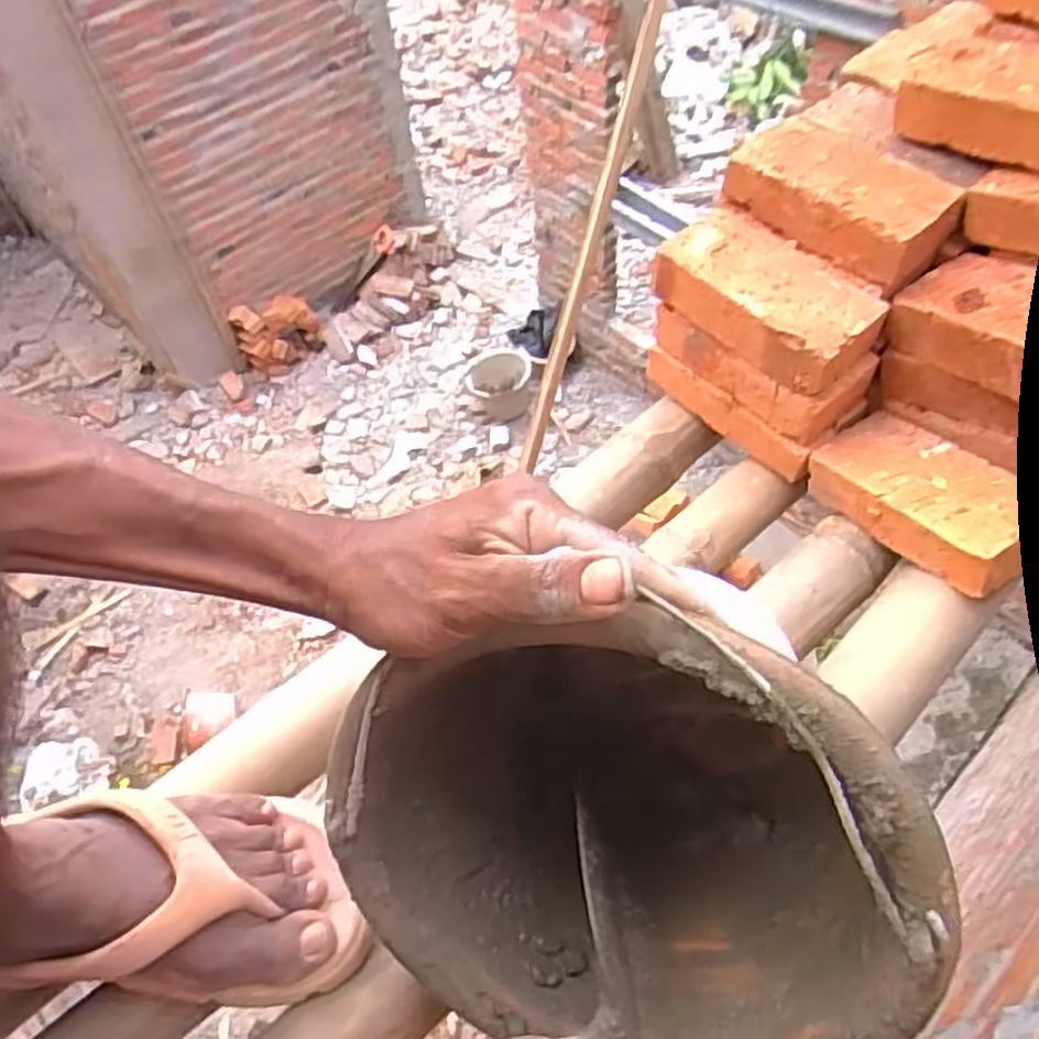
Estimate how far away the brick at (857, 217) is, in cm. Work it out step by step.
Opposite edges: (744, 142), (937, 251)
Real size ≈ 17.1 cm
Size in the image = √((937 − 744)² + (251 − 142)²) = 222 px
Focal length ≈ 810 px
Distance = focal length × real size / size in the image = 810 × 17.1 / 222 = 62.4 cm
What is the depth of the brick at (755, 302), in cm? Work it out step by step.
Opposite edges: (662, 244), (863, 358)
Real size ≈ 17.6 cm
Size in the image = √((863 − 662)² + (358 − 244)²) = 231 px
Distance = focal length × real size / size in the image = 810 × 17.6 / 231 = 61.7 cm
